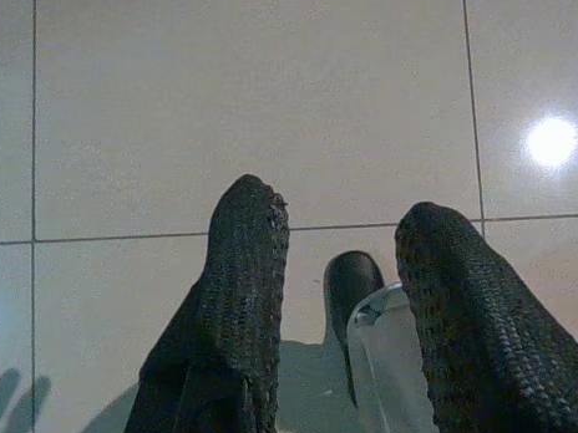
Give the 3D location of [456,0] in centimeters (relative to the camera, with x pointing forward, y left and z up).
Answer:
(62.1, -21.1, 27.2)

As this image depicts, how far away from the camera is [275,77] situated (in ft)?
2.071

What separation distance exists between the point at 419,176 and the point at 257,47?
0.259 m

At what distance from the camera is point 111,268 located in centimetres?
63.6

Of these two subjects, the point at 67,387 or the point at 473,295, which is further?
the point at 67,387

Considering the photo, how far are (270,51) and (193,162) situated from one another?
0.170m

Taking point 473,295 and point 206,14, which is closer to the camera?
point 473,295

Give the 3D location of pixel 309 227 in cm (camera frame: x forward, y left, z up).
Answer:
(62.9, -2.6, -1.3)

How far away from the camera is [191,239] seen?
2.094 ft

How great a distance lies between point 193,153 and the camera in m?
0.640

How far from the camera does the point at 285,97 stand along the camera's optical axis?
0.630 m

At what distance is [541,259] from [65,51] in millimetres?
649

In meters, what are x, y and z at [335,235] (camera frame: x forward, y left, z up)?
(0.631, -0.058, -0.024)

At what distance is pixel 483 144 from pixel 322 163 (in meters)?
0.201

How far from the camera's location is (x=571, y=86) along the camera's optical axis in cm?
61.0

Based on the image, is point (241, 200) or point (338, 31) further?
point (338, 31)

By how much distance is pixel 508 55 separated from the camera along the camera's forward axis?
0.616 meters

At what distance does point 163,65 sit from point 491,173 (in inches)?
17.03

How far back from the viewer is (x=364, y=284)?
61.4 centimetres

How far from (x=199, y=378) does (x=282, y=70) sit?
1.982 feet

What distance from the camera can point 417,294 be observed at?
9.1 centimetres
